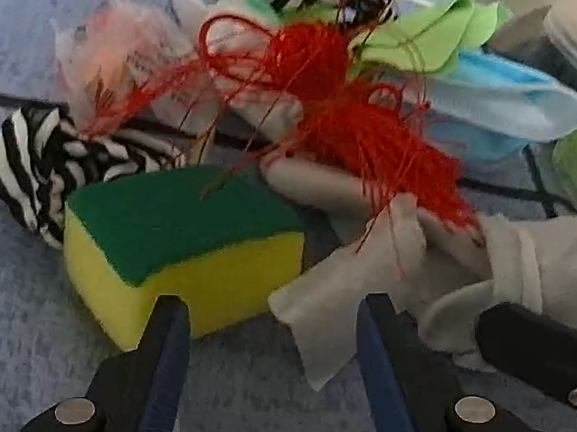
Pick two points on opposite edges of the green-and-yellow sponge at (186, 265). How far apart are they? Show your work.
Actual size ≈ 4.9 cm
Edge pixels: (169, 170), (200, 336)
Apparent size = √((200 - 169)² + (336 - 170)²) = 169 px
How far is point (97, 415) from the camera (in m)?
0.075
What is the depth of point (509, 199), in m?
0.233
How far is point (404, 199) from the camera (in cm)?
15.7
